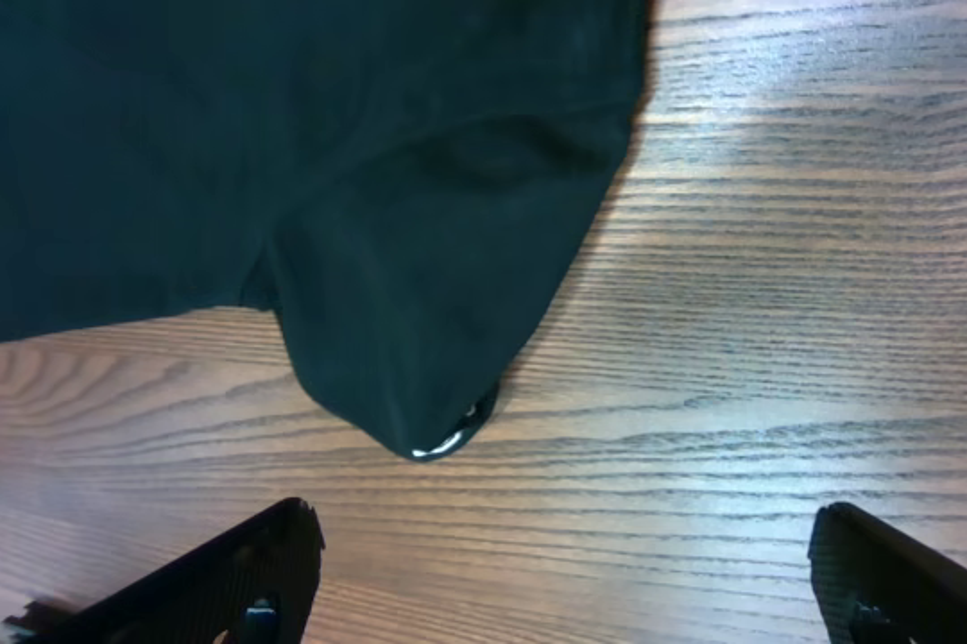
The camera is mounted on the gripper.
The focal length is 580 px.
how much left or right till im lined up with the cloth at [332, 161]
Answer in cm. 8.7 cm left, approximately.
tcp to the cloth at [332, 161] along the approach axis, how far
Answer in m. 0.148 m ahead.
